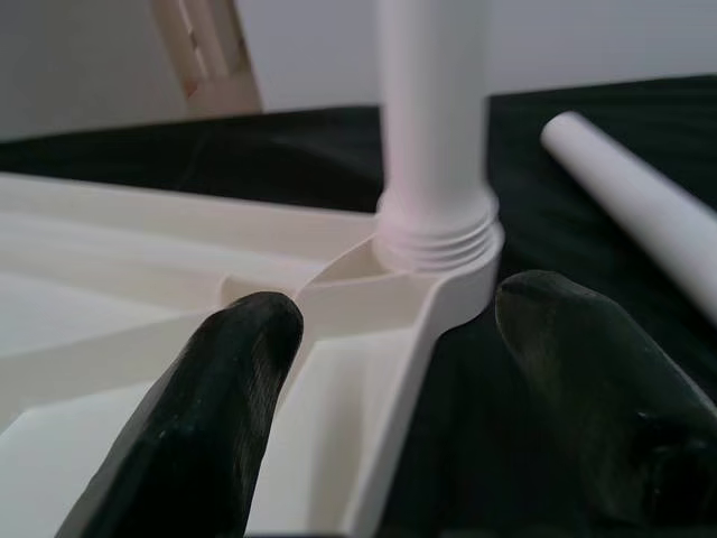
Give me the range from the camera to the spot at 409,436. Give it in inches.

6.4

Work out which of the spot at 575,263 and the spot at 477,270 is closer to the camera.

spot at 477,270

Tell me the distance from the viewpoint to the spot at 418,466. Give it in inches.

6.0

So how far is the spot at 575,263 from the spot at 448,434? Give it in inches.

4.7

